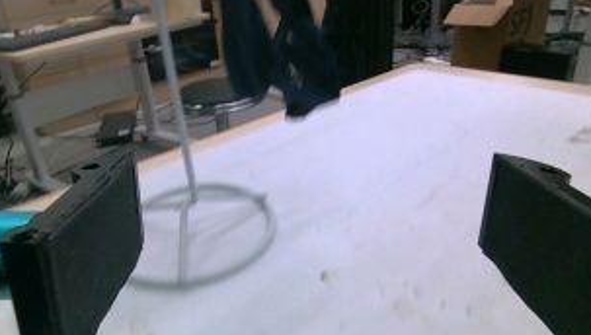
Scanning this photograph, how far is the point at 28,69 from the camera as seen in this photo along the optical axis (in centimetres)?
218.4

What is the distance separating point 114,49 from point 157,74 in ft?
1.19

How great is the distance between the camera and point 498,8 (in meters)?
2.10

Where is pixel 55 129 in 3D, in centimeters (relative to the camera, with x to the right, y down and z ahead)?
(-141.0, -22.3, 239.1)

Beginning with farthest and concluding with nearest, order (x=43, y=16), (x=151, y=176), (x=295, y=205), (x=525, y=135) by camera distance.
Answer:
(x=43, y=16) → (x=525, y=135) → (x=151, y=176) → (x=295, y=205)

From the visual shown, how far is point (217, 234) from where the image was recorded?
1.105 feet

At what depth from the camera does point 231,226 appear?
34.5 centimetres

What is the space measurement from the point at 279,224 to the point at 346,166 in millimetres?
117

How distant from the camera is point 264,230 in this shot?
1.105 feet

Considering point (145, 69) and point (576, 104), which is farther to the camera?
point (145, 69)

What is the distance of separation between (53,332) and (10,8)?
2557 millimetres

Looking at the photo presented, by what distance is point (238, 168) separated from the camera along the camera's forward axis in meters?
0.44

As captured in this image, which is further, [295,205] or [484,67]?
[484,67]

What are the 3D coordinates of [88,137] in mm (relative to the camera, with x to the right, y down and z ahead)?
(-1145, -167, 2269)

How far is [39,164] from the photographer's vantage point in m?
1.66

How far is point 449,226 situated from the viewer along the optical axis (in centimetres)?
33.1

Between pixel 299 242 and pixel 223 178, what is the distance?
0.13 m

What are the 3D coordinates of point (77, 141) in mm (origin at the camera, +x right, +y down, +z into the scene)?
(-1196, -143, 2238)

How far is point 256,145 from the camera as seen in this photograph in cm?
48.7

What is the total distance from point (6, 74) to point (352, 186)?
5.247 ft

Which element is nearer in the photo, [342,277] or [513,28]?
[342,277]

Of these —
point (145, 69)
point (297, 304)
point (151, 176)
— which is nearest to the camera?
point (297, 304)

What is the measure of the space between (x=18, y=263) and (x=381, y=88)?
2.044 ft
